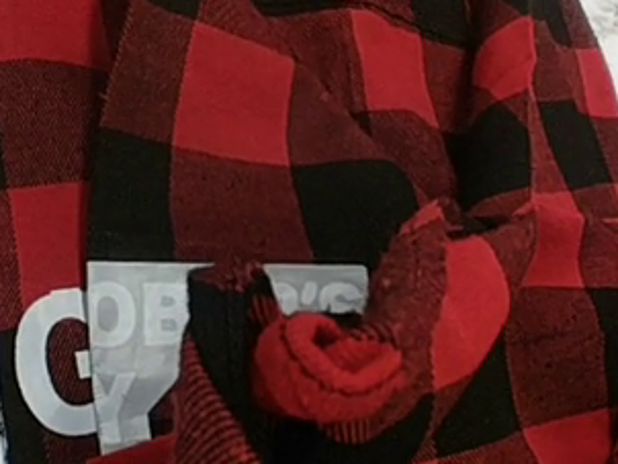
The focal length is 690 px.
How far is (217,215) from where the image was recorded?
7.28 inches

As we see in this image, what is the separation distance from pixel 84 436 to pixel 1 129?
0.084 m

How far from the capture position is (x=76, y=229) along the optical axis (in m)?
0.171

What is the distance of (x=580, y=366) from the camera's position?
0.618ft

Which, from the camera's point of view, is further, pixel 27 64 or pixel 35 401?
pixel 27 64

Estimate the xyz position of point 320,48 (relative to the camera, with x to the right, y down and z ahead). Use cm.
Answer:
(0.3, -6.3, 23.1)

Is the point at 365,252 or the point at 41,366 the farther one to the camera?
the point at 365,252

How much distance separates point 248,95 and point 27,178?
0.067 m

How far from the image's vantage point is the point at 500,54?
9.99 inches

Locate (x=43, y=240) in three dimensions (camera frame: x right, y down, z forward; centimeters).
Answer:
(-6.7, 0.1, 16.7)

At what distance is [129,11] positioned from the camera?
6.66 inches

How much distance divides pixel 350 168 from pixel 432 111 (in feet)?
0.207

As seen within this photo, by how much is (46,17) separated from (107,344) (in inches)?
3.92

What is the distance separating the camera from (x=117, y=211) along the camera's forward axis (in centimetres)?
17.0

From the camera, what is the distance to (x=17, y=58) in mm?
181

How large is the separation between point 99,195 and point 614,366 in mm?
156

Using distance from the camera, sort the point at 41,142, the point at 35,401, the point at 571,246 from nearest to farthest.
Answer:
the point at 35,401 < the point at 41,142 < the point at 571,246

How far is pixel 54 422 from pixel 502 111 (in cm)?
17.7

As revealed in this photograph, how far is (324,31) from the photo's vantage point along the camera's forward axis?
23.1cm

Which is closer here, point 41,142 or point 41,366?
point 41,366

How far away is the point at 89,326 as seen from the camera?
161 mm

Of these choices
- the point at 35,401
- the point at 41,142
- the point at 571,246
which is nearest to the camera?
the point at 35,401

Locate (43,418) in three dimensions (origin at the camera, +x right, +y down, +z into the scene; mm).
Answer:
(-63, 42, 151)
